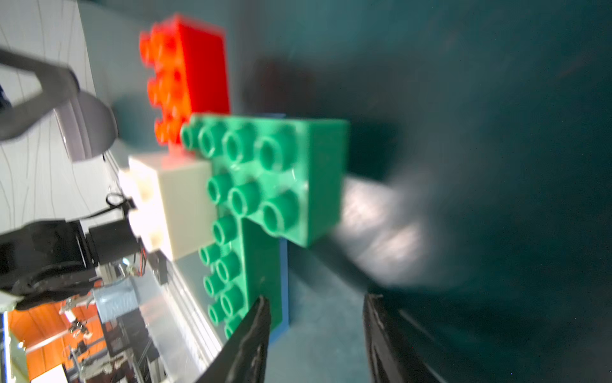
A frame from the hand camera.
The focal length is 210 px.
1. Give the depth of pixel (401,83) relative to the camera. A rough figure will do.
7 cm
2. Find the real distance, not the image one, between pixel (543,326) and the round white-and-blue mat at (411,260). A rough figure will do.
Not in the image
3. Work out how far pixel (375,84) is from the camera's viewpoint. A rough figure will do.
8 cm
